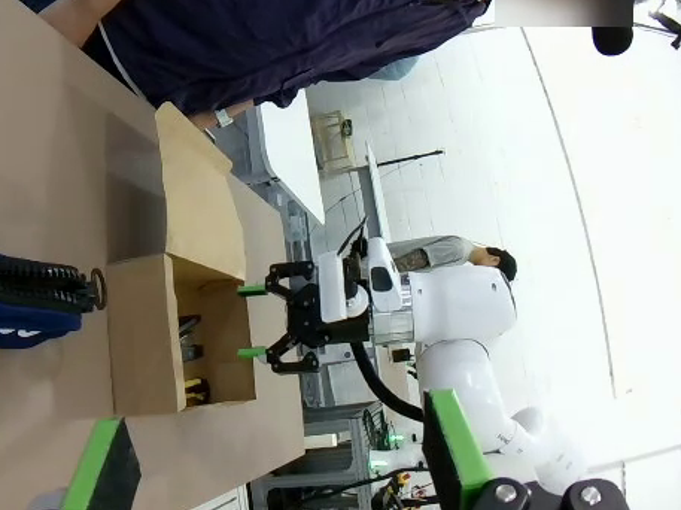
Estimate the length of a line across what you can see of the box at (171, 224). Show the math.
Physical span ≈ 40.5 cm
Edges: (162, 106), (185, 407)
Apparent span = √((185 − 162)² + (407 − 106)²) = 302 px
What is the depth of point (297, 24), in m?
0.719
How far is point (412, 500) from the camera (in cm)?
288.9
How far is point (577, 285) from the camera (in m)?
3.832
